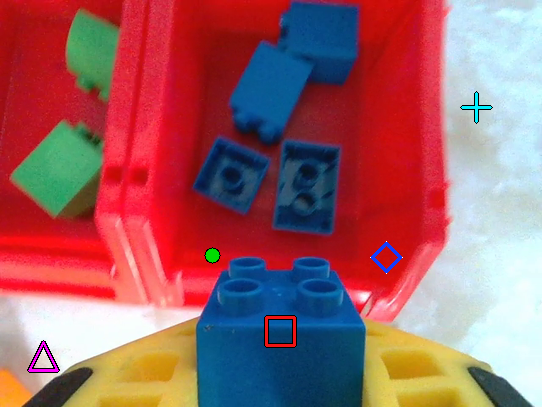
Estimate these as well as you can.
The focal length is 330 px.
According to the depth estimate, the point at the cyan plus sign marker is 21.3 centimeters from the camera.
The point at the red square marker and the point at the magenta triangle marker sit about 20.1 centimeters from each other.
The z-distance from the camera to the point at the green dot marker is 19.1 centimeters.
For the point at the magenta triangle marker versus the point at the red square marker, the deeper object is the point at the magenta triangle marker.
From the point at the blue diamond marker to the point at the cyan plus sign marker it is 13.1 centimeters.
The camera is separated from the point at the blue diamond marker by 15.6 centimeters.
